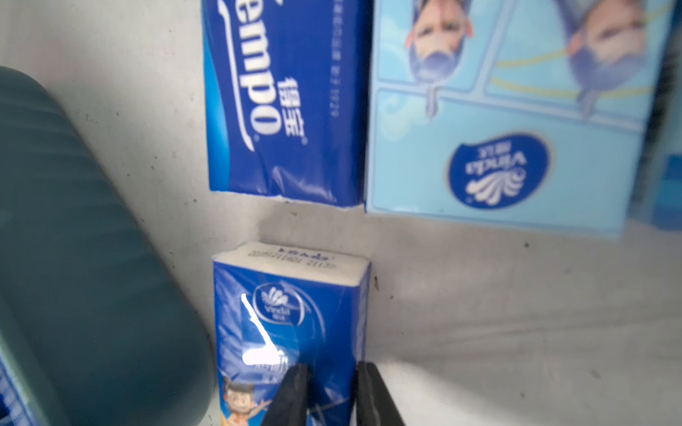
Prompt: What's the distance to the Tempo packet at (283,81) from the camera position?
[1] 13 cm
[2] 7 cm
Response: [2]

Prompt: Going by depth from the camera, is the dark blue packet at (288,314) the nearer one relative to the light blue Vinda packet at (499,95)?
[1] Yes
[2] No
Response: [2]

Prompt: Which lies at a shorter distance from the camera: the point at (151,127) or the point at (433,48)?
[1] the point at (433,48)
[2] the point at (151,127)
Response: [1]

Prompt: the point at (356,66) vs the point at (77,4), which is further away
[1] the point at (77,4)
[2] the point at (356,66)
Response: [1]

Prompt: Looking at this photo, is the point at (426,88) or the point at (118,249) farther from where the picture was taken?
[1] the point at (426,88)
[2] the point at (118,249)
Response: [2]

